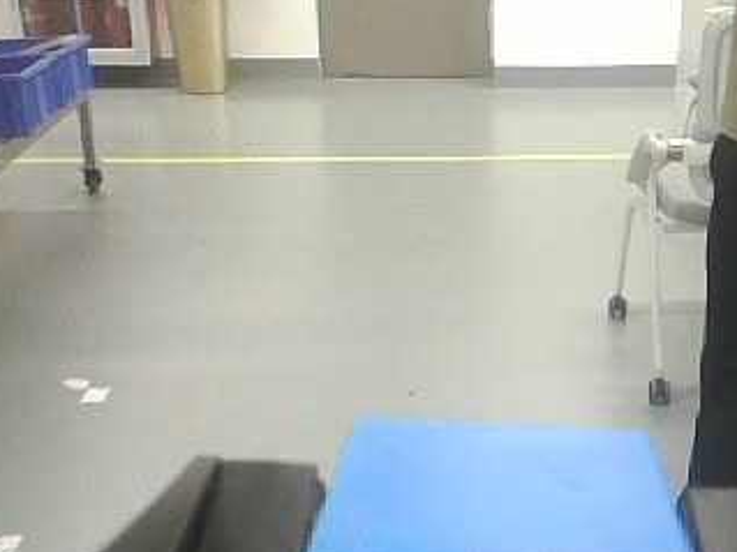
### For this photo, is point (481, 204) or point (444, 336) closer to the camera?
Point (444, 336).

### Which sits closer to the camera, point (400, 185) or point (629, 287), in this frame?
Point (629, 287).

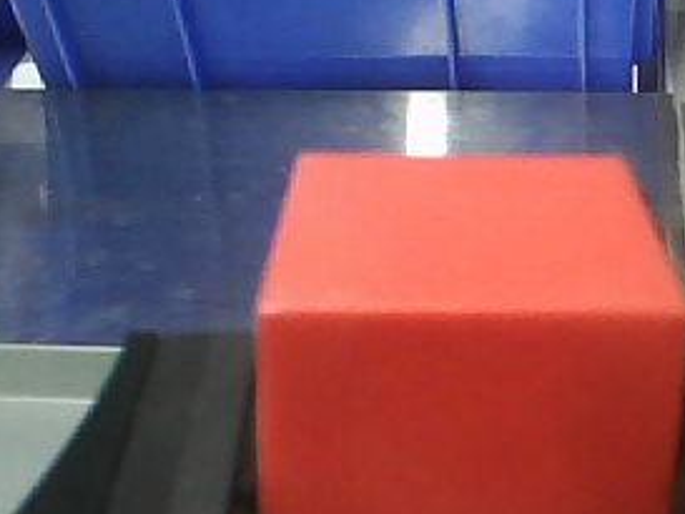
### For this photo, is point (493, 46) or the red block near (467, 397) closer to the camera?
The red block near (467, 397).

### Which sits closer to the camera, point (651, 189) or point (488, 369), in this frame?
Point (488, 369).

